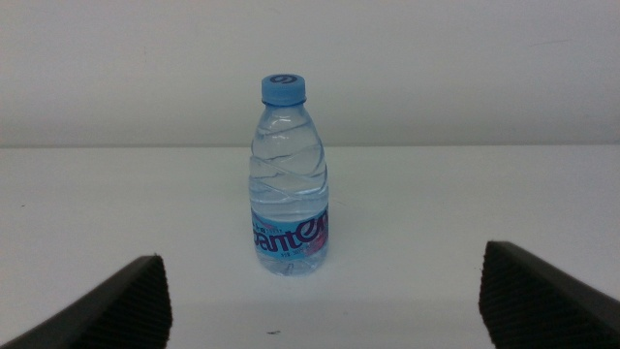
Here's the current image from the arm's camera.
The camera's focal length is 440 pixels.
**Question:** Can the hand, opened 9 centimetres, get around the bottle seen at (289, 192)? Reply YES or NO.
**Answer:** YES

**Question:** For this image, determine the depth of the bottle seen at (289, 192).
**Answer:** Around 31.8 centimetres

